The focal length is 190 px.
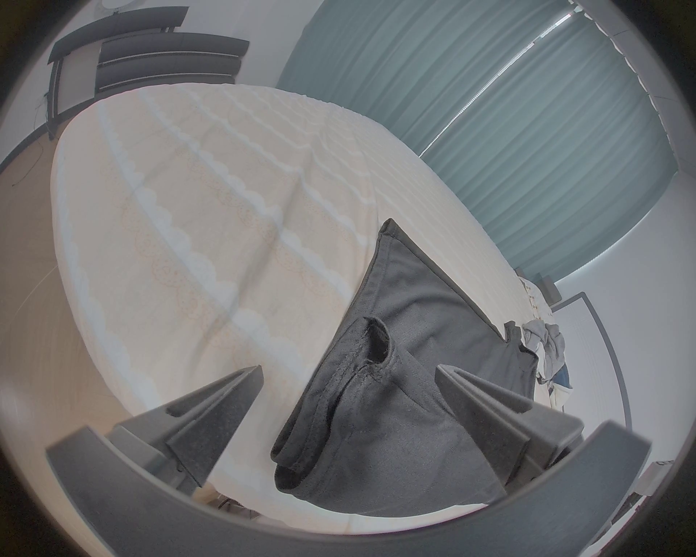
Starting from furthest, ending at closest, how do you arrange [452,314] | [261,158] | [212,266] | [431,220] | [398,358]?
[431,220]
[452,314]
[261,158]
[398,358]
[212,266]

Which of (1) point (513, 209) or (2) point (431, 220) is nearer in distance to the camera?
(2) point (431, 220)

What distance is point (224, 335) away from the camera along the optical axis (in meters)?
0.098

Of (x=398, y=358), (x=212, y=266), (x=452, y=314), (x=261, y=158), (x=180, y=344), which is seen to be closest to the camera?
(x=180, y=344)

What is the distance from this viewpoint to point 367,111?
1.228 metres

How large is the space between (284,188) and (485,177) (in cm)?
160.9

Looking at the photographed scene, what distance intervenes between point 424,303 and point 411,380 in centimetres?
9.5

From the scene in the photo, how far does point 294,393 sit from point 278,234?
0.123m

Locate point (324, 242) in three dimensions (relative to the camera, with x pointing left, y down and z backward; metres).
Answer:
(0.022, -0.036, -0.181)

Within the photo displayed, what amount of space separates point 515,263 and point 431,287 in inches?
71.37

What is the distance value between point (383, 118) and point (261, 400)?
1787 mm

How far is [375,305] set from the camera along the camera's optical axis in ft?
0.540

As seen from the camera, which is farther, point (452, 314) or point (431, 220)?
point (431, 220)

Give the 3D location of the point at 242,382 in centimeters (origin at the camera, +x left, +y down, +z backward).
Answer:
(4.8, 4.8, -7.3)

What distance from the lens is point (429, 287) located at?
0.234 meters

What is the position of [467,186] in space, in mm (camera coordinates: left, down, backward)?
(-939, -718, -1226)

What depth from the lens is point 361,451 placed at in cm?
10.0

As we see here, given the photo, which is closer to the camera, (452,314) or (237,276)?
(237,276)

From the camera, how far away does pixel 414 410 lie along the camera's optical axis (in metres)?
0.134

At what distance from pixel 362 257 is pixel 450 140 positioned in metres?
1.544

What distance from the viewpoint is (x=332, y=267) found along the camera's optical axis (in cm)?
17.1

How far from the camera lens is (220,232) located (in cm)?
12.4

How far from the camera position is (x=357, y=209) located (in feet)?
0.786
